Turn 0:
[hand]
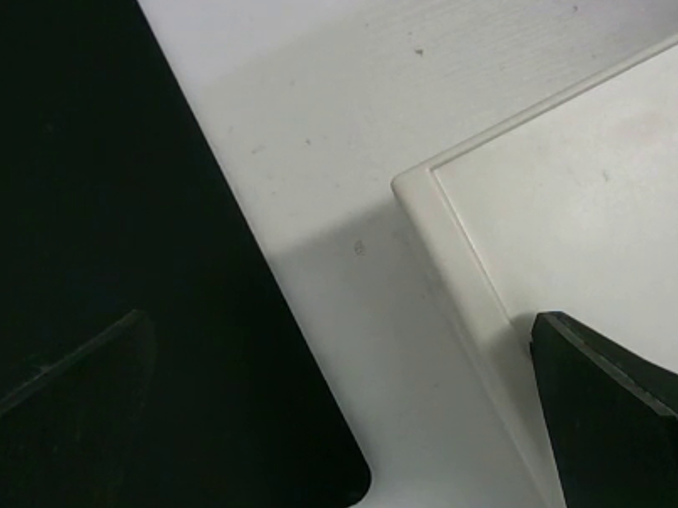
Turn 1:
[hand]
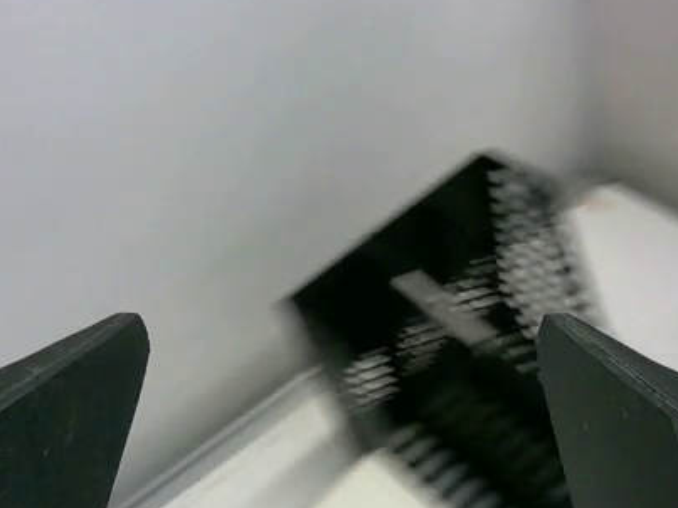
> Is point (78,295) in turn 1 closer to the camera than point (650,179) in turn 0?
no
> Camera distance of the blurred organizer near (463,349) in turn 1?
48.9 cm
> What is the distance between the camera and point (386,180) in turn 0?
30.4 cm
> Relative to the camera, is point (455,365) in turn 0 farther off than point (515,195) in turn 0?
yes
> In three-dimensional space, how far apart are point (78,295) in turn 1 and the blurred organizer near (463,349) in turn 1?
38.3 cm
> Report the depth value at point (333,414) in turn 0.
30.2 cm
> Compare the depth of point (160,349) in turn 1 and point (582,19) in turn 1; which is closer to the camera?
point (160,349) in turn 1
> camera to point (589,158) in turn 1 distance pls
102.1 cm
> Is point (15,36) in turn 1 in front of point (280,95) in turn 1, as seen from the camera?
yes
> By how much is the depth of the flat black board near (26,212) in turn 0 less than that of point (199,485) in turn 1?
42.9 cm
